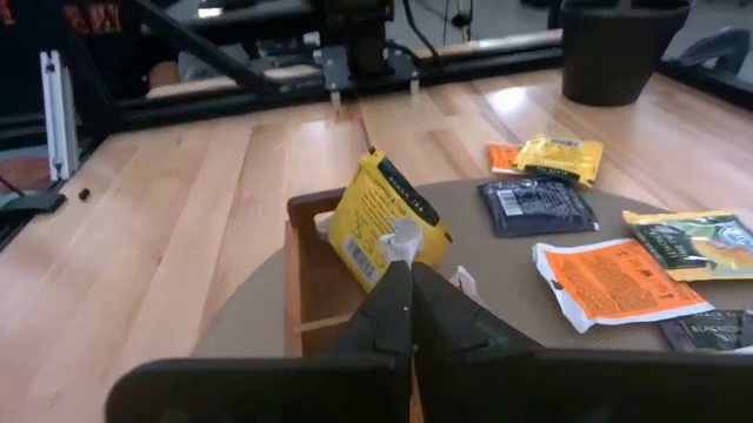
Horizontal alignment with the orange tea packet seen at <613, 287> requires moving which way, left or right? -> Right.
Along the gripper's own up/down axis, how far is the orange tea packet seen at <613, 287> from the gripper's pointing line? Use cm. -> Down 6.4 centimeters.
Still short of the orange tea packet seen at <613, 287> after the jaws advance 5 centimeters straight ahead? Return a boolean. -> True
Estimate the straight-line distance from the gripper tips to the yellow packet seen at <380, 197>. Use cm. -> 9.2 centimeters.
